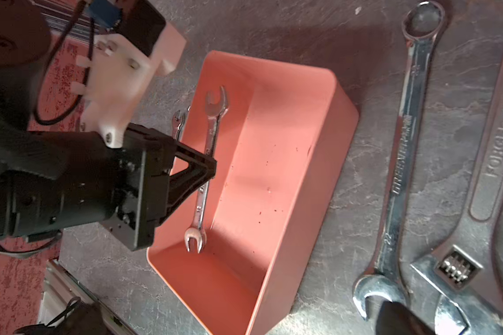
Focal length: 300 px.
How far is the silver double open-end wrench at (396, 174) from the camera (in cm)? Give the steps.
Actual span ≈ 24.3 cm
Endpoints: (380, 297), (419, 3)
Span in pixels = sqrt((419 - 380)^2 + (297 - 3)^2) = 297 px
Distance = focal length * actual span / span in pixels = 300 * 24.3 / 297 = 24.5 cm
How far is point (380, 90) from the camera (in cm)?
27.9
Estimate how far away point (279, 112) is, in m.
0.346
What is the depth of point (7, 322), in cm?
70.4
